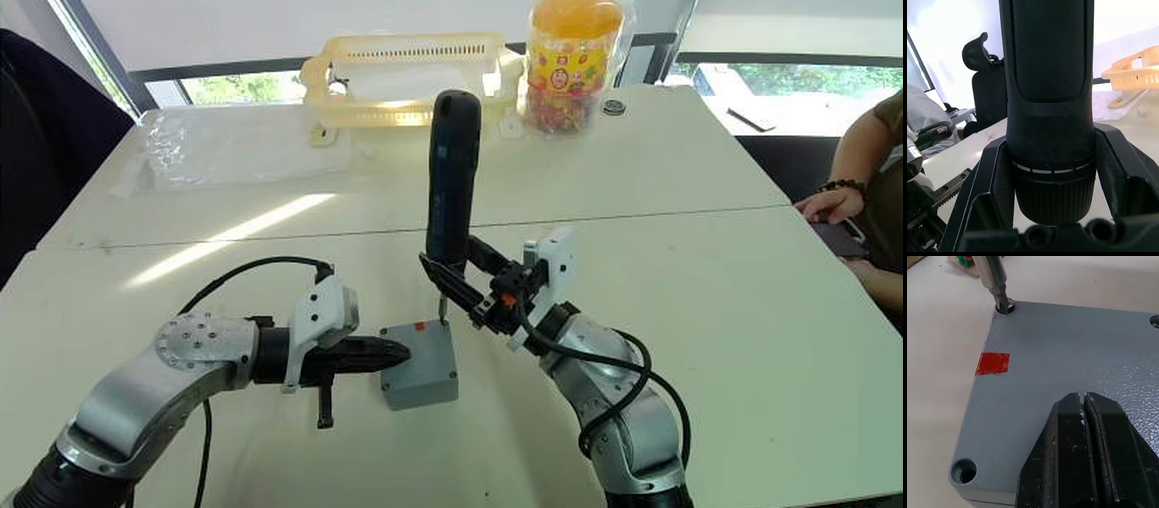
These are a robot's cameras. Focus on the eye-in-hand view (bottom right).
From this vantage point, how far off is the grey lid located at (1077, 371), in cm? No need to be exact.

11 centimetres

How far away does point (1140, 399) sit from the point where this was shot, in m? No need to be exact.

0.10 metres

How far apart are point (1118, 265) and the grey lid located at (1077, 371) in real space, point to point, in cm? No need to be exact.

15 centimetres

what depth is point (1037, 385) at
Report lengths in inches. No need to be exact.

4 inches

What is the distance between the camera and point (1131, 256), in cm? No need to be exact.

23 centimetres

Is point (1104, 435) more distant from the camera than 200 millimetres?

nope

